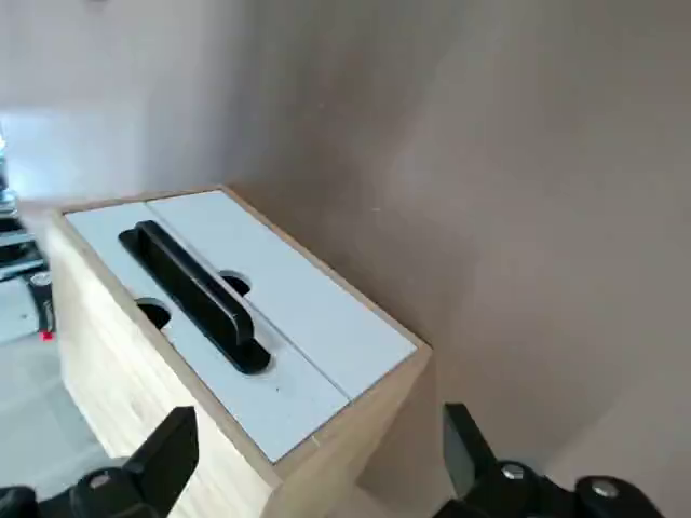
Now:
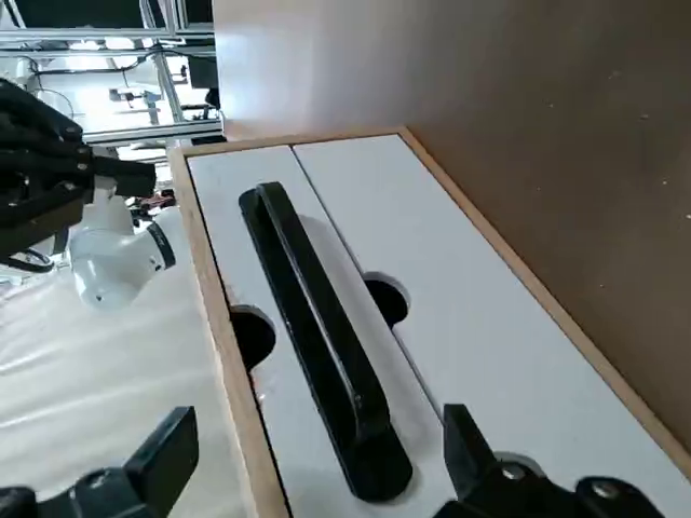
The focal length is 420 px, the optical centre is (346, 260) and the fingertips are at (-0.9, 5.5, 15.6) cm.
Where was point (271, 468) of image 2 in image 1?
[190, 371]
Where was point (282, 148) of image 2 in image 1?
[137, 204]
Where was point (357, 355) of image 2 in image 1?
[230, 298]
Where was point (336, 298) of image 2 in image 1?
[210, 274]
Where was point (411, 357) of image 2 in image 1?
[257, 308]
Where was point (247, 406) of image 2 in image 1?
[165, 345]
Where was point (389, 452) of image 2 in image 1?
[254, 351]
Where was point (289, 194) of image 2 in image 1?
[162, 227]
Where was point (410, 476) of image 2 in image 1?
[269, 358]
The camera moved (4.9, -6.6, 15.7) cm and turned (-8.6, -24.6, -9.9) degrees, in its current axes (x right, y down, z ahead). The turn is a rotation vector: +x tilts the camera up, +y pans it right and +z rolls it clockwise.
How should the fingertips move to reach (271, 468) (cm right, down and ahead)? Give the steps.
Same point in image 1: (190, 371)
Lens distortion: small
Without the rotation = (190, 371) rotated by (8.6, 24.6, 9.9) degrees = (368, 289)
Parallax in y = 289 − 468 = -179 px
Pixels from centre = 289 − 260 = 29 px
Depth = (focal length × move down − pixels from centre × move ahead) / parallax = (420 × (-6.6) − 29 × 15.7) / (-179) = (-2772 − 455.3) / (-179) = -3227.3 / (-179) = 18.0 cm
Right of the camera = (x − centre x) × depth / focal length = (271 − 346) × 18.0 / 420 = -3.2 cm
Down from the camera = (y − centre y) × depth / focal length = (468 − 260) × 18.0 / 420 = 8.9 cm
Offset = (right, down, depth) − fingertips = (-3.2, 8.9, 18.0) − (-0.9, 5.5, 15.6) = (-2.3, 3.4, 2.4) cm
Between the fingers? no
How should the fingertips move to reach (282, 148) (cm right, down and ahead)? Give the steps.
Same point in image 1: (137, 204)
Lens distortion: small
Without the rotation = (137, 204) rotated by (8.6, 24.6, 9.9) degrees = (345, 128)
Parallax in x = 345 − 282 = 63 px
Pixels from centre = 345 − 346 = -1 px
Depth = (focal length × move right − pixels from centre × move ahead) / parallax = (420 × 4.9 − (-1) × 15.7) / 63 = (2058 − (-15.7)) / 63 = 2073.7 / 63 = 32.9 cm
Right of the camera = (x − centre x) × depth / focal length = (282 − 346) × 32.9 / 420 = -5.0 cm
Down from the camera = (y − centre y) × depth / focal length = (148 − 260) × 32.9 / 420 = -8.8 cm
Offset = (right, down, depth) − fingertips = (-5.0, -8.8, 32.9) − (-0.9, 5.5, 15.6) = (-4.1, -14.3, 17.3) cm
Between the fingers? no
